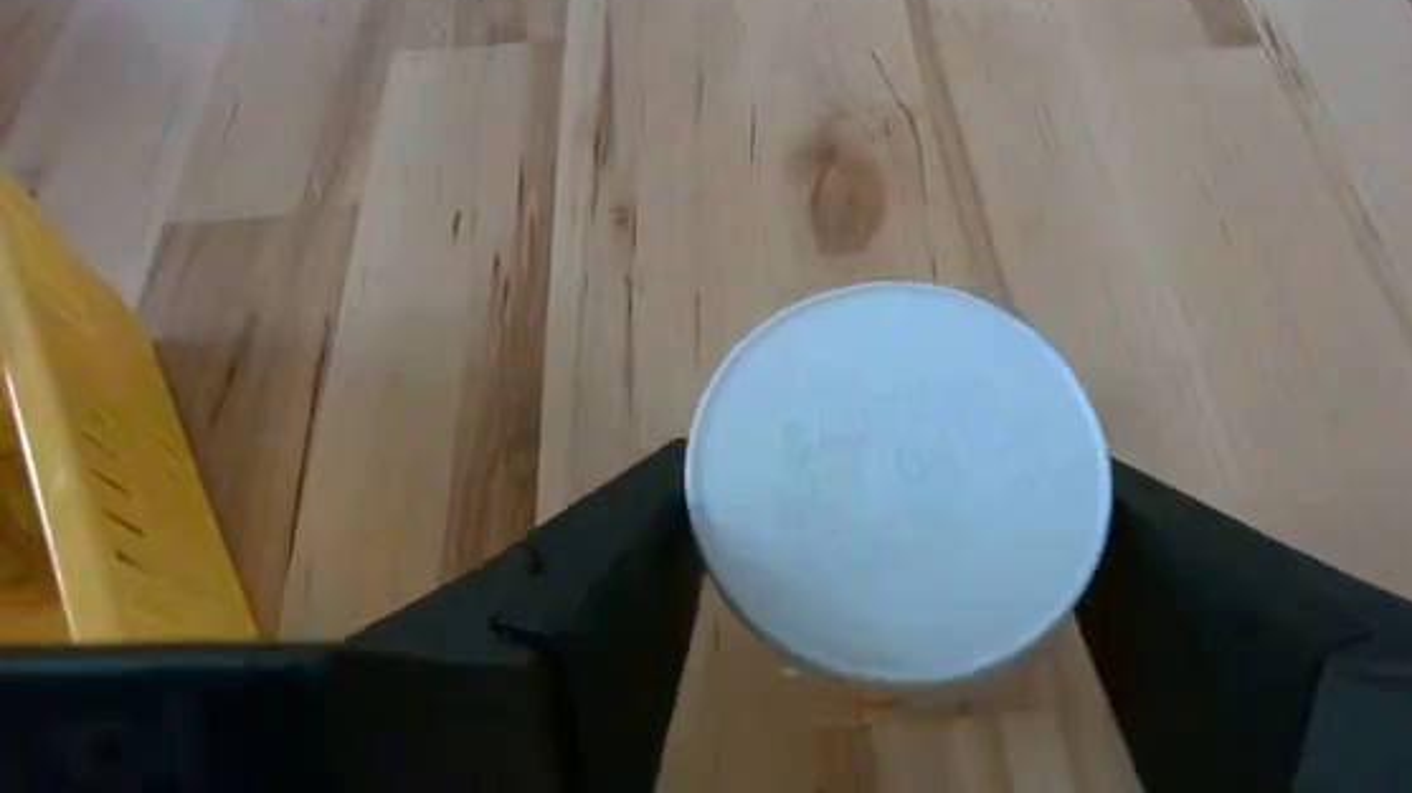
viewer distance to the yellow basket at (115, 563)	9 cm
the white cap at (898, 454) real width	4 cm
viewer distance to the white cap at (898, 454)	8 cm
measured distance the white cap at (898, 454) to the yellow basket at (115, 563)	9 cm
